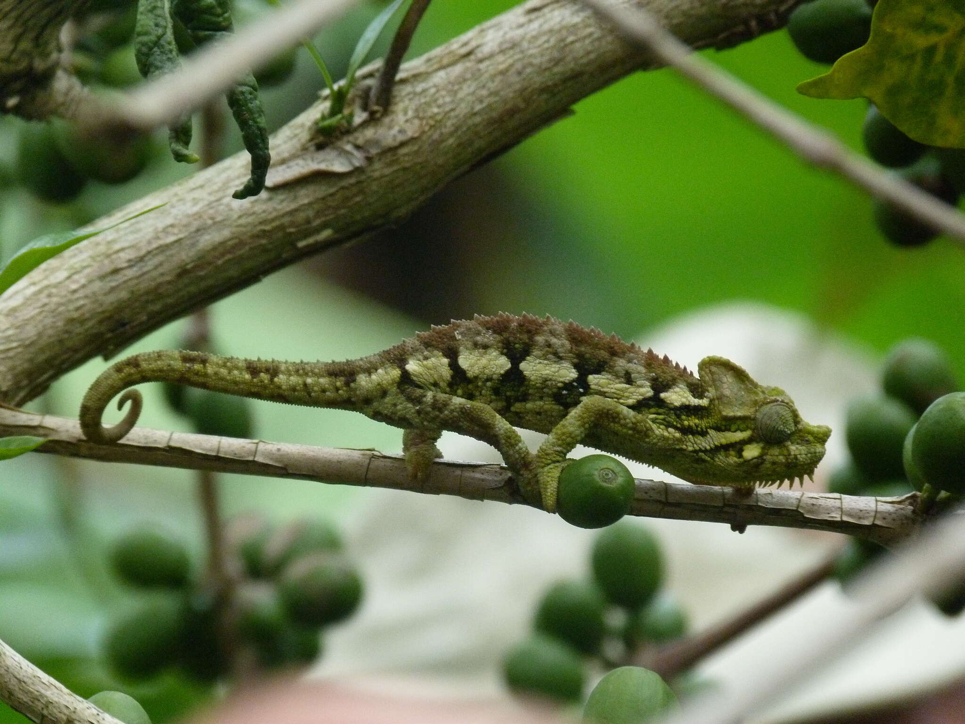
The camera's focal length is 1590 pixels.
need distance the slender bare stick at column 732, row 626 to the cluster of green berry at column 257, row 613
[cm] About 8.9 cm, straight-line.
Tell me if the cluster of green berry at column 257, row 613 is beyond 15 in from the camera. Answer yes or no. No
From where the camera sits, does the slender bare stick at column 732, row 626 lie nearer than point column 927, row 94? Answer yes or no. No
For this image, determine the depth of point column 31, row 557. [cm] I'd say 38.1 cm.
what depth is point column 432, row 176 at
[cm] 26.5 cm, roughly.
